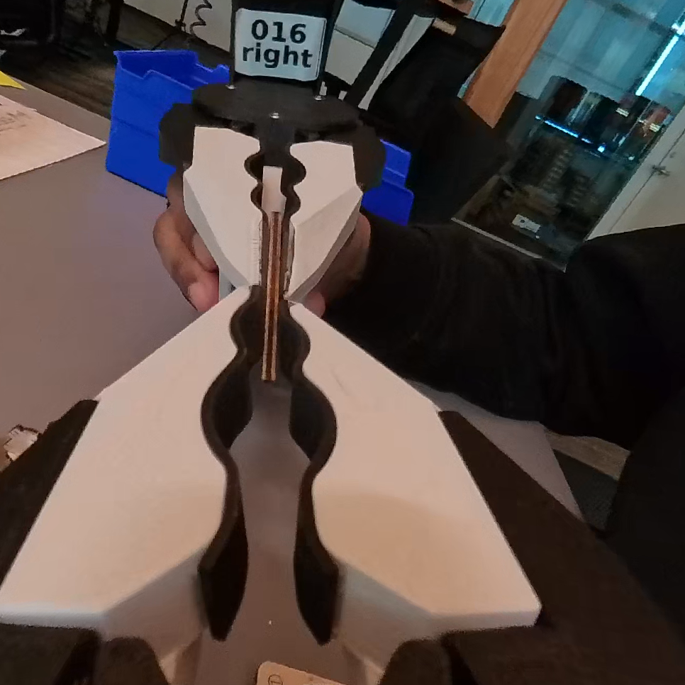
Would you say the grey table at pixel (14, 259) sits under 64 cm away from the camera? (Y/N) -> Y
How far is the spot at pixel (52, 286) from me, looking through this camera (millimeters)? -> The spot at pixel (52, 286) sits about 331 mm away.
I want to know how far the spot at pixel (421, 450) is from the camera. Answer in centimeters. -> Somewhere near 8.8 cm.
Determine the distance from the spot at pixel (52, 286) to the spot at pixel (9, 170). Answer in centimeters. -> 16.7 cm
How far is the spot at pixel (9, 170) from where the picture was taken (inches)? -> 16.9 in or so.
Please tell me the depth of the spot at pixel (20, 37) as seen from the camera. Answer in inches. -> Approximately 82.7 in.
